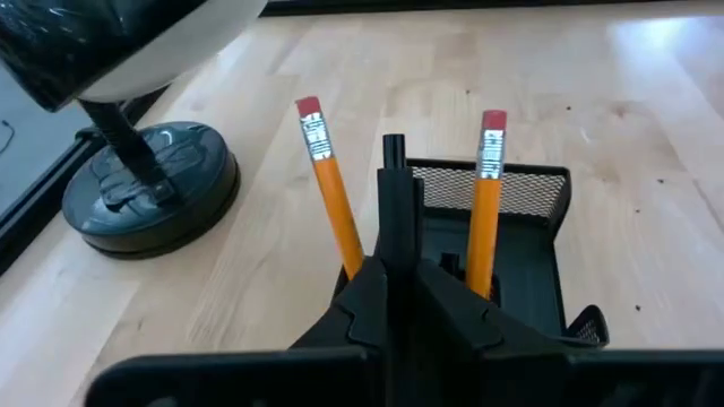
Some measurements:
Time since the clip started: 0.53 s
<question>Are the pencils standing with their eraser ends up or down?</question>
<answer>The pencils are standing with their eraser ends up.</answer>
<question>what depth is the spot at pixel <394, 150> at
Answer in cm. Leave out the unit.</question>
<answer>10.6</answer>
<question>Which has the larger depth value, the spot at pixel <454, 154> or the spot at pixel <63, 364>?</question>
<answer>spot at pixel <454, 154></answer>
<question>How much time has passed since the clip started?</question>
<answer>0.53 s have passed since the clip started.</answer>
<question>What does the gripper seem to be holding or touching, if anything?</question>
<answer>Possibly a black holder; contact is unclear</answer>
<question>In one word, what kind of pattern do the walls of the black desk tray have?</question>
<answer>Mesh</answer>
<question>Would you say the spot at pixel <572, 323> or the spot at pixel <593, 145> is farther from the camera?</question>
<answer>spot at pixel <593, 145></answer>
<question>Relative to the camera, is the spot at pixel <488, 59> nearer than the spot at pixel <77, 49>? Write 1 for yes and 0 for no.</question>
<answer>0</answer>
